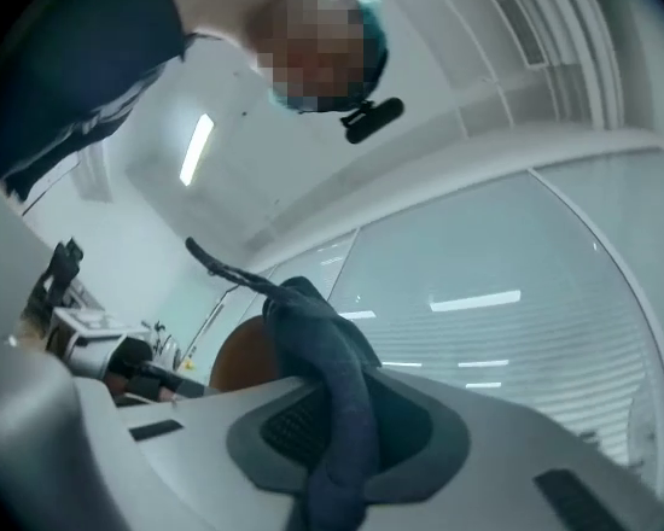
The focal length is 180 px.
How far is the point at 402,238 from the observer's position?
0.84 m

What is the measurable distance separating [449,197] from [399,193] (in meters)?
0.45

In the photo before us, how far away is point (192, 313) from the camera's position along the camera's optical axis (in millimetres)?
2724

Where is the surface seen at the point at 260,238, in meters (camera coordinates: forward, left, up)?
(3.407, 1.370, 0.524)

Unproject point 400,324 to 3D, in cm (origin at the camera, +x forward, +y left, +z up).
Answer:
(52.4, -21.1, -18.2)

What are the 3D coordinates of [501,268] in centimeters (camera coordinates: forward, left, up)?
(40.8, -49.5, 0.0)

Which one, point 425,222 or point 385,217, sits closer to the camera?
point 425,222

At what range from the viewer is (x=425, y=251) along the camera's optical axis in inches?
26.61

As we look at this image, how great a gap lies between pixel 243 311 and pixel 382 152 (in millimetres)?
2073

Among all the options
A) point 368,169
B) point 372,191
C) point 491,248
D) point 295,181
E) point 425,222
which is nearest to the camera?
point 491,248

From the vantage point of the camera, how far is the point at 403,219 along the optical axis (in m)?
0.96

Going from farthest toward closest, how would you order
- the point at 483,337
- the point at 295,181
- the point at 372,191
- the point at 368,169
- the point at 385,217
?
the point at 295,181 → the point at 368,169 → the point at 372,191 → the point at 385,217 → the point at 483,337

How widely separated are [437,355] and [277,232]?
3.10m

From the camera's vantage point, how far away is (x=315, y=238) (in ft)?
5.46

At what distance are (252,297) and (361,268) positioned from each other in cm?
125.0

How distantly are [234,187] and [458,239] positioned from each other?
124.51 inches

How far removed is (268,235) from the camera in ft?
10.74

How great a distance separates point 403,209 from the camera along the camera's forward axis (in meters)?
1.04

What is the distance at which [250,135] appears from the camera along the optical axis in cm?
203.4

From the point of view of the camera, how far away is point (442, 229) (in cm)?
69.9

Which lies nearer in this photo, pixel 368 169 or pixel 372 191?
pixel 372 191

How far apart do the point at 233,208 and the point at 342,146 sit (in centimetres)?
224.2

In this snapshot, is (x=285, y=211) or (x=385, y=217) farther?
(x=285, y=211)
